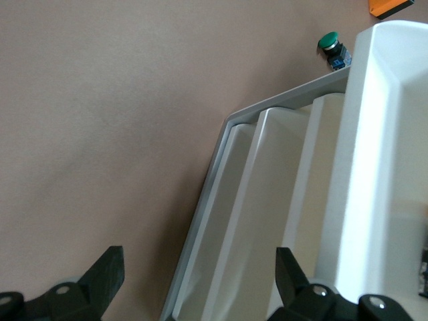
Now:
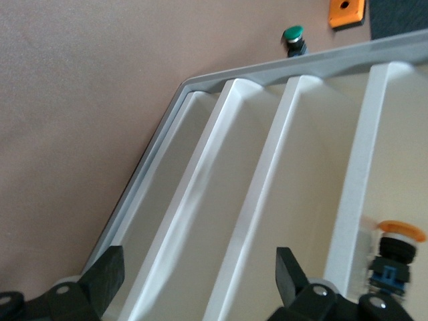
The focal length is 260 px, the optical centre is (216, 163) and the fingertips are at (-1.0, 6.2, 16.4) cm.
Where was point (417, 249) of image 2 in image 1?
out of view
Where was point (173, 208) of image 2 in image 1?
[232, 225]
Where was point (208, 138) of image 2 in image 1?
[251, 165]
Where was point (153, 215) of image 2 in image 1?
[219, 234]
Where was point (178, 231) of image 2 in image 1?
[238, 245]
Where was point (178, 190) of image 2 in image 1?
[234, 208]
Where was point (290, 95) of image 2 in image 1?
[316, 115]
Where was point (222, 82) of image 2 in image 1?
[257, 113]
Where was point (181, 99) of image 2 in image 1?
[227, 134]
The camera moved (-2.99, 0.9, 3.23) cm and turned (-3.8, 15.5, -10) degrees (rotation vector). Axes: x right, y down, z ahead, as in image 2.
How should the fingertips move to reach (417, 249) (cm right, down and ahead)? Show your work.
Match in image 1: out of view, so can't triangulate
Depth ≈ 24.6 cm
Right of the camera ≈ 19.3 cm
Down from the camera ≈ 8.3 cm
From the fingertips = (right, down, depth) − fingertips = (19.3, 8.3, 24.6) − (-1.0, 6.2, 16.4) = (20.3, 2.1, 8.2) cm
Between the fingers? no
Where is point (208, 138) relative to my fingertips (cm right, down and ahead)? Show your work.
Match in image 1: (251, 165)
Lens distortion: small
With the camera's turn undone = (251, 165) rotated by (3.8, -15.5, 10) degrees = (181, 148)
Parallax in x = 181 − 208 = -27 px
Pixels from centre = 181 − 216 = -35 px
Depth = (focal length × move right − pixels from centre × move ahead) ÷ parallax = (260 × (-2.99) − (-35) × 3.23) ÷ (-27) = (-777.4 − (-113.05)) ÷ (-27) = -664.35 ÷ (-27) = 24.6 cm
Right of the camera = (x − centre x) × depth ÷ focal length = (208 − 216) × 24.6 ÷ 260 = -0.8 cm
Down from the camera = (y − centre y) × depth ÷ focal length = (138 − 163) × 24.6 ÷ 260 = -2.4 cm
From the fingertips = (right, down, depth) − fingertips = (-0.8, -2.4, 24.6) − (-1.0, 6.2, 16.4) = (0.2, -8.6, 8.2) cm
Between the fingers? no
